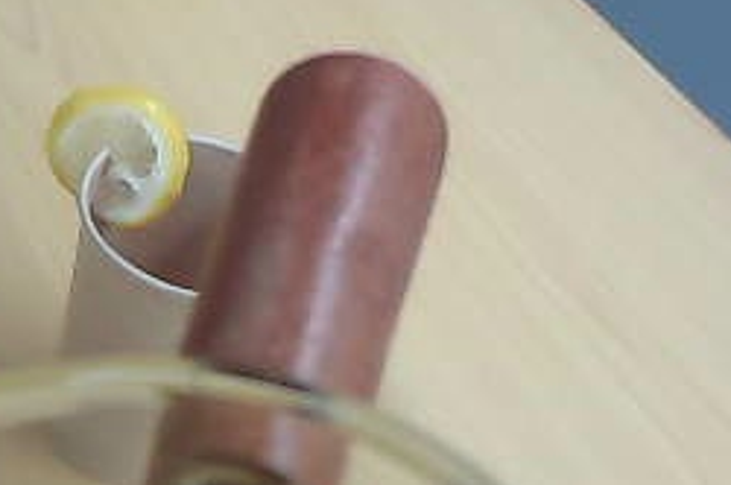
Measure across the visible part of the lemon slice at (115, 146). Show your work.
Actual size ≈ 4.5 cm
Opposite edges: (66, 97), (171, 202)
Size in the image = √((171 - 66)² + (202 - 97)²) = 148 px
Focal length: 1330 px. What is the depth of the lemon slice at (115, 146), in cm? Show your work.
Depth = focal length × actual size / size in the image = 1330 × 4.5 / 148 = 40.4 cm
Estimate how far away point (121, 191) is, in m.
0.398
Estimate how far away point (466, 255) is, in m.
0.581
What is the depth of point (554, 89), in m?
0.730
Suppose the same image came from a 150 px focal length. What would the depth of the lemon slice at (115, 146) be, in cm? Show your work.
Depth = focal length × actual size / size in the image = 150 × 4.5 / 148 = 4.6 cm
